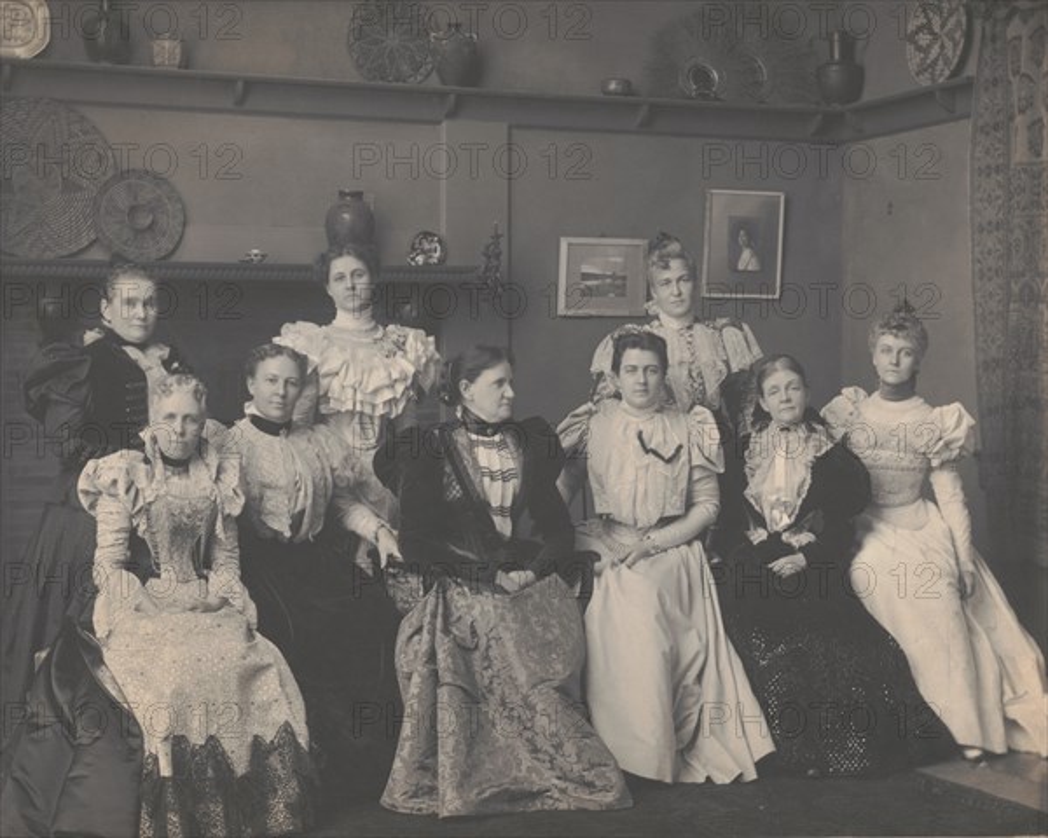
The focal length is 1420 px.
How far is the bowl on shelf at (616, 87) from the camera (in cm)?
561.3
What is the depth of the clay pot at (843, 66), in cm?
572.7
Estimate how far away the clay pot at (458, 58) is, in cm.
559.8
